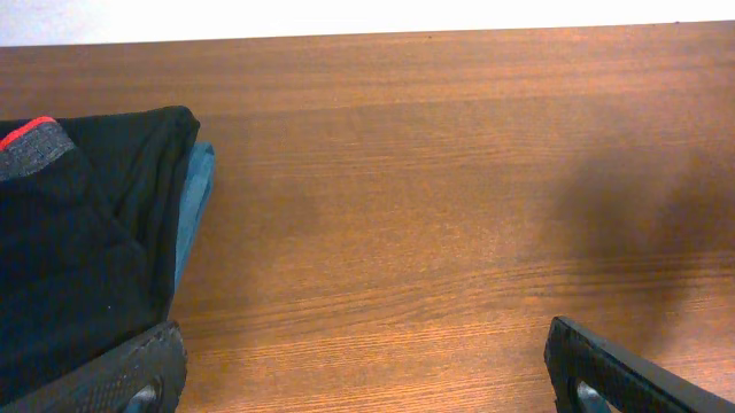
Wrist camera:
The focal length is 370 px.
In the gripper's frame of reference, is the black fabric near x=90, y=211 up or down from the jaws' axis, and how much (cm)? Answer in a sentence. The gripper's vertical error to the black fabric near x=90, y=211, expressed in its own frame, is 5.5cm down.
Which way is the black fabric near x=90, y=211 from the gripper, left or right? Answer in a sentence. Horizontally, the black fabric near x=90, y=211 is offset from the gripper to the left.
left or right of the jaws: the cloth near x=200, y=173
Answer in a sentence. The cloth near x=200, y=173 is positioned to the gripper's left.
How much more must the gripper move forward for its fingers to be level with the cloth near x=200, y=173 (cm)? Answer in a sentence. The axial distance from the jaws to the cloth near x=200, y=173 is 28.8cm.
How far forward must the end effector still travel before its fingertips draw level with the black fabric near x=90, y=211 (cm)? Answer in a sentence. Along the tool axis, the black fabric near x=90, y=211 sits beyond the tool tip by 18.0cm.
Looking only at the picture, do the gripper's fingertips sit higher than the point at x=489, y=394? Yes.
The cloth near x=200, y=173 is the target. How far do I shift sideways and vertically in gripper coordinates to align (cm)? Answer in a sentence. The sideways and vertical offset from the gripper's axis to the cloth near x=200, y=173 is 17.3cm left and 6.5cm down.
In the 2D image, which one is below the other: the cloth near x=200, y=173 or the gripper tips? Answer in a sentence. In the 2D image, the gripper tips are below the cloth near x=200, y=173.
